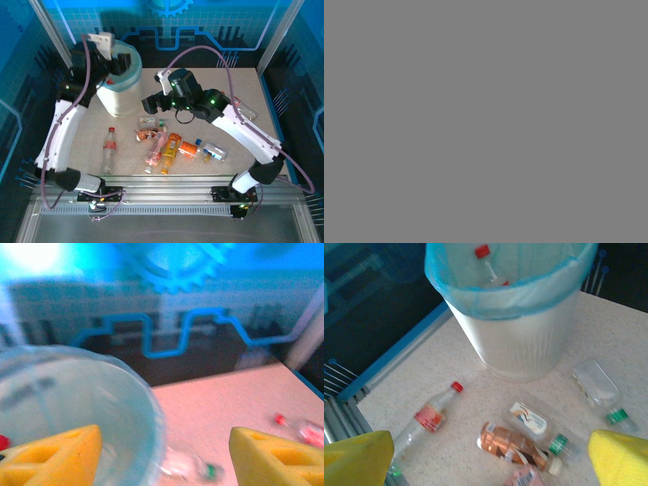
Operator: fingertips—the bin at pixel 527,340 distance? Answer in centimeters.
Robot: 25.8 cm
Operator: fingertips—the brown bottle at pixel 513,444 distance? Answer in centimeters.
Robot: 30.9 cm
